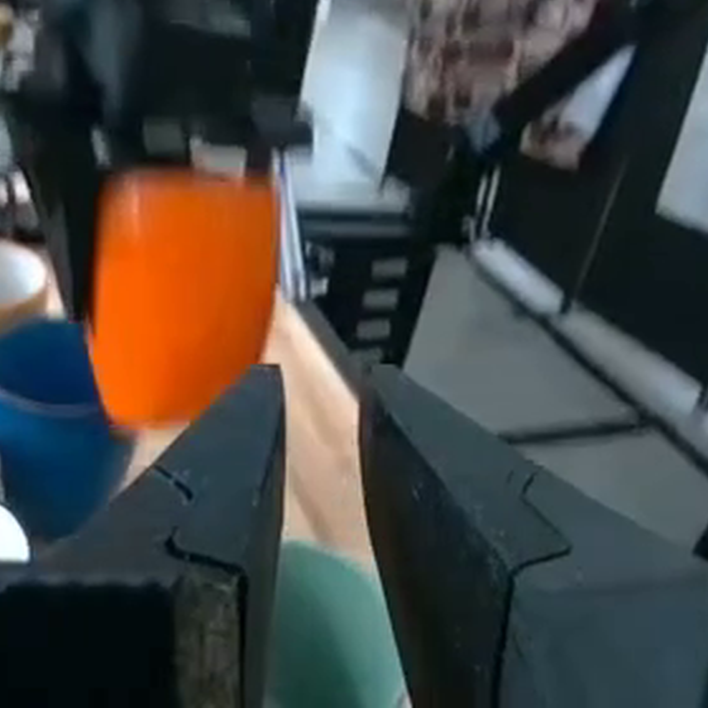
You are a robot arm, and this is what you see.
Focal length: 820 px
From the camera's view, is it untrue that the orange mug at x=185, y=264 is not to the left of the blue mug at x=61, y=446?
A: yes
B: no
=> B
If the orange mug at x=185, y=264 were nudged slightly to the right from the camera's view, would the orange mug at x=185, y=264 and the blue mug at x=61, y=446 end up closer together or further apart?
A: further apart
B: closer together
=> A
If you scatter-plot the objects' pixel coordinates on matplotlib's default y-up axes without inverting them, which of the orange mug at x=185, y=264 or the blue mug at x=61, y=446 is plotted higher?
A: the blue mug
B: the orange mug
=> A
